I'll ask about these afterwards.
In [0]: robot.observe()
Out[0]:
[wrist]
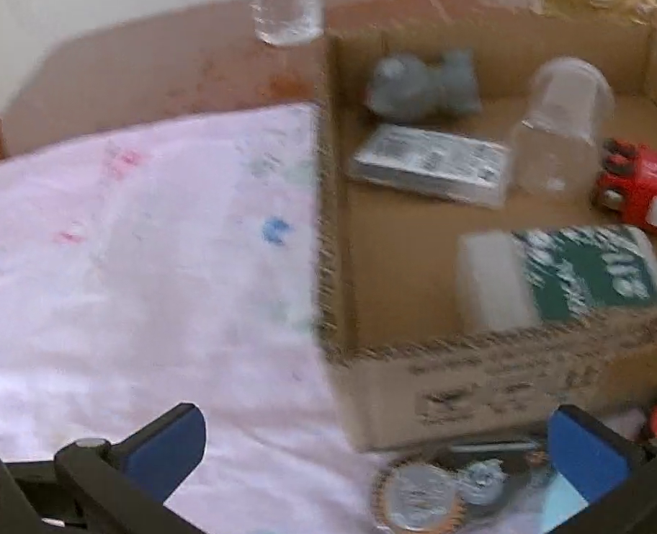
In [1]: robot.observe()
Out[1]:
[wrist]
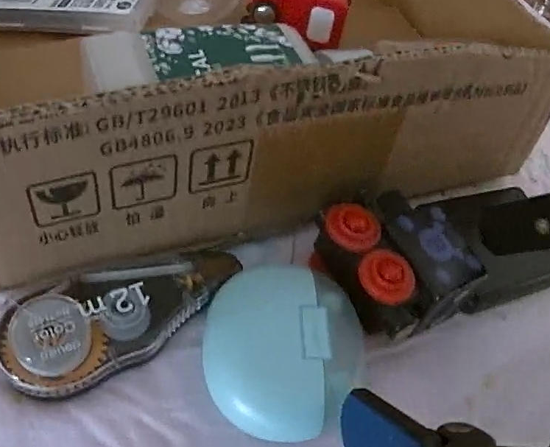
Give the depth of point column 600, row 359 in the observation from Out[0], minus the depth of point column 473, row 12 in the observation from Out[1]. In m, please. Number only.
-0.091
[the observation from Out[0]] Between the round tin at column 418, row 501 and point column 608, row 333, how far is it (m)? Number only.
0.094
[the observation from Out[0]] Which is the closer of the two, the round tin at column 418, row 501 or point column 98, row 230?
round tin at column 418, row 501
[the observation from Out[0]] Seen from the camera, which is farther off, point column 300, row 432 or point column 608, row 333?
point column 300, row 432
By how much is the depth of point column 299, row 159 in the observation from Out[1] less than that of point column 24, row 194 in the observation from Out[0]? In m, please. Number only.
0.188
